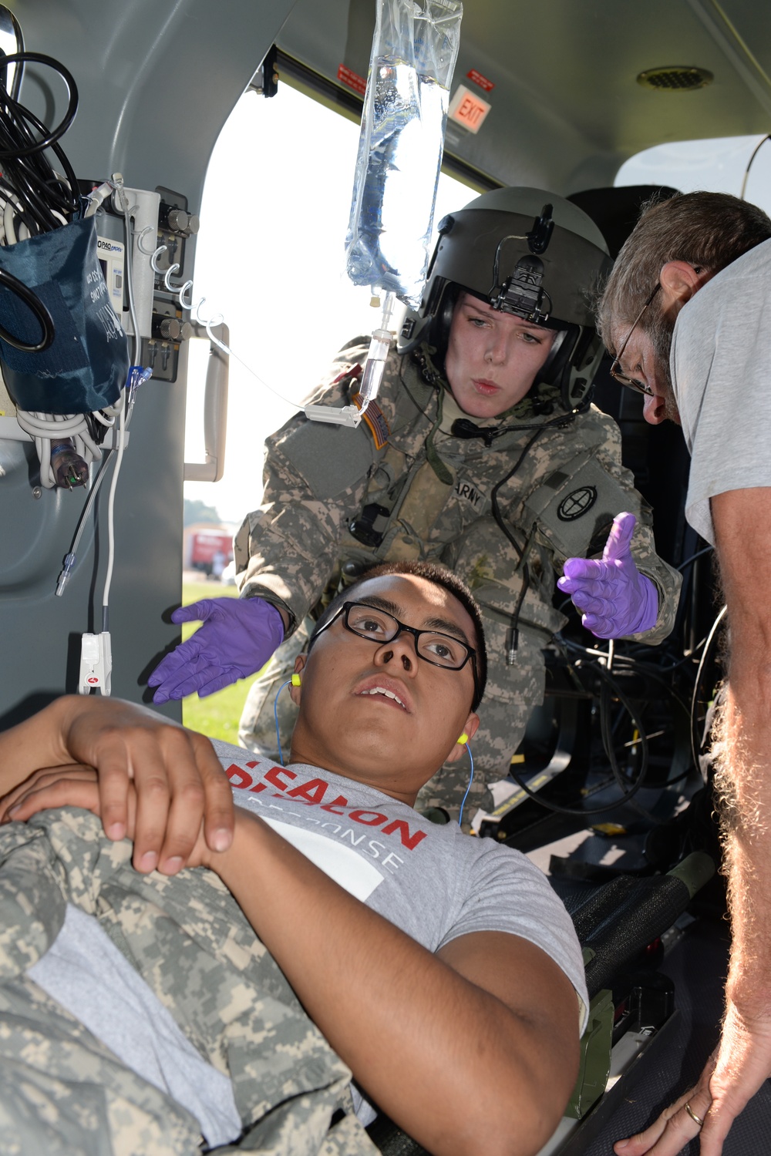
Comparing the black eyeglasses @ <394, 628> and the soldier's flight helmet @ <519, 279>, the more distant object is the soldier's flight helmet.
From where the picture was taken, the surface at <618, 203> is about 236 centimetres away.
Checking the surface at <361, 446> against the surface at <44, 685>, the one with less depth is the surface at <44, 685>.
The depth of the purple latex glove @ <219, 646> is 149 centimetres.
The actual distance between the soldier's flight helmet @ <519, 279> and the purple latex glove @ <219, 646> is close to 64 centimetres.
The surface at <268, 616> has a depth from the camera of 154 centimetres.
